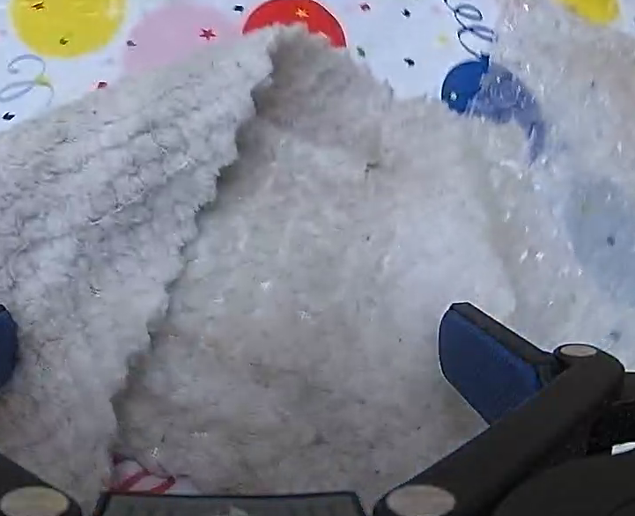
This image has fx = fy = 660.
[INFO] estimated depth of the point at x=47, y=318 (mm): 145
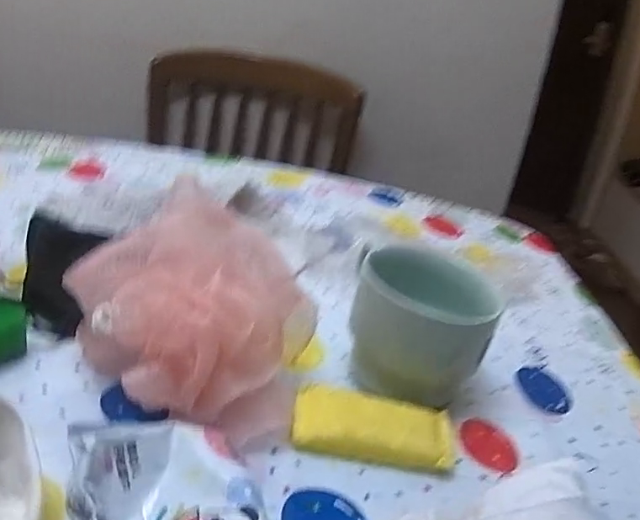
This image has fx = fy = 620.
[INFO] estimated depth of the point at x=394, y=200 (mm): 700
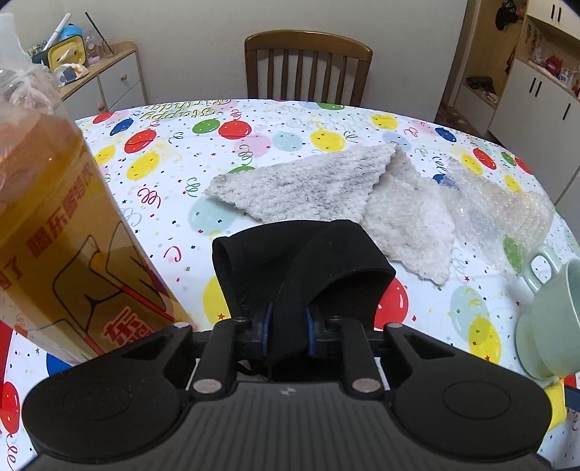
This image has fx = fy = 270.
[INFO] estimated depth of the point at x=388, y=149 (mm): 236
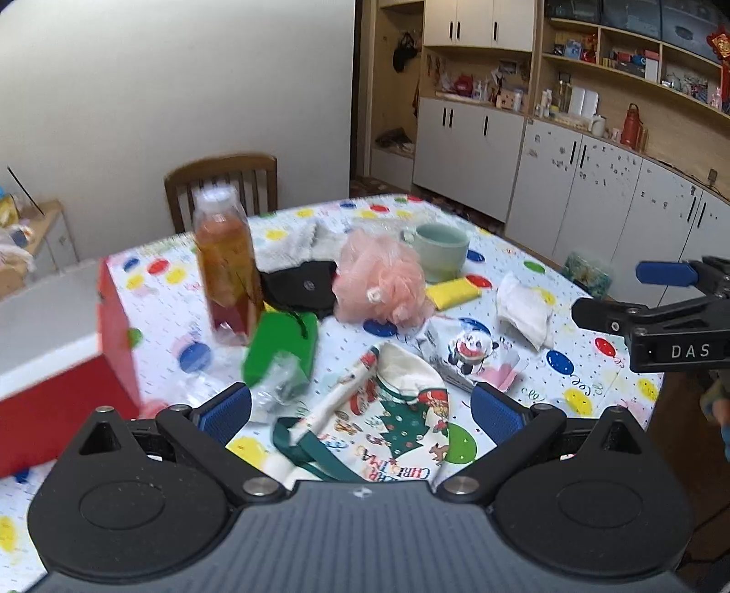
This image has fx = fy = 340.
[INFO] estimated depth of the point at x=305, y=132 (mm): 1320
